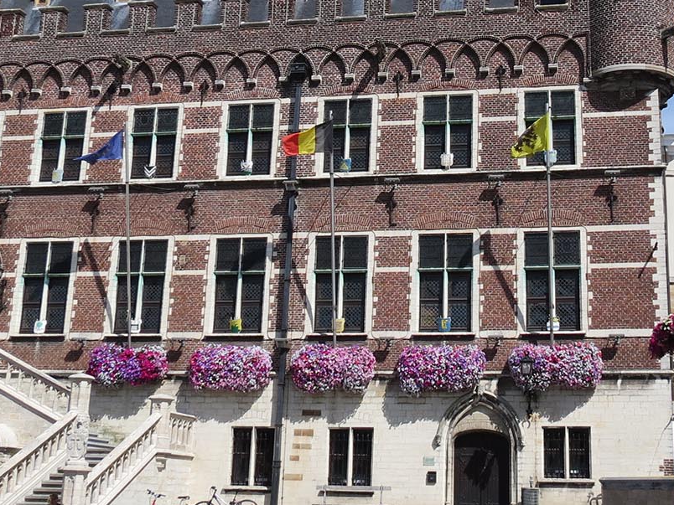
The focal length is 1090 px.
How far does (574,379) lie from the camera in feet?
79.1

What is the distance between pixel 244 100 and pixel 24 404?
30.5ft

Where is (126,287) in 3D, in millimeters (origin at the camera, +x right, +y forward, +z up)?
(-5223, 28065, -846)

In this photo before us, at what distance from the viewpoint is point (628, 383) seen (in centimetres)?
2450

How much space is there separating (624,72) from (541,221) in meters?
4.12

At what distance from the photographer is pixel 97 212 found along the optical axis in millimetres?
28737

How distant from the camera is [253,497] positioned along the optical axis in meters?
26.2

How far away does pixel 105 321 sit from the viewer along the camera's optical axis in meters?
27.9

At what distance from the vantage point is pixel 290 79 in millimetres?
28110

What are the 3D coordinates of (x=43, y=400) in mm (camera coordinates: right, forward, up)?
(-6561, 25664, -3300)

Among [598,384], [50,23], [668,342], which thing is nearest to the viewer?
[668,342]

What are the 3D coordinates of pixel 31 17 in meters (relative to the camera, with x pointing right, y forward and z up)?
(-8.58, 31.38, 6.67)

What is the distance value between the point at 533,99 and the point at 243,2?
27.3 feet

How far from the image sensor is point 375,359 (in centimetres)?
2610

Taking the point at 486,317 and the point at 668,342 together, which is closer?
the point at 668,342

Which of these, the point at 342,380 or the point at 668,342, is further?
the point at 342,380

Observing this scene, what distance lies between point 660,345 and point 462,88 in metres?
9.89

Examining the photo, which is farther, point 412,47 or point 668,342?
point 412,47

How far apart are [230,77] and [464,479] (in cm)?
1192

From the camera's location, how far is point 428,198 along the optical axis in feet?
87.7

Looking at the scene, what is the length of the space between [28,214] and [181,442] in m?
7.66

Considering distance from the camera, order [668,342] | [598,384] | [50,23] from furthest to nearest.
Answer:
[50,23]
[598,384]
[668,342]

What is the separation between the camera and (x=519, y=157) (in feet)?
82.2
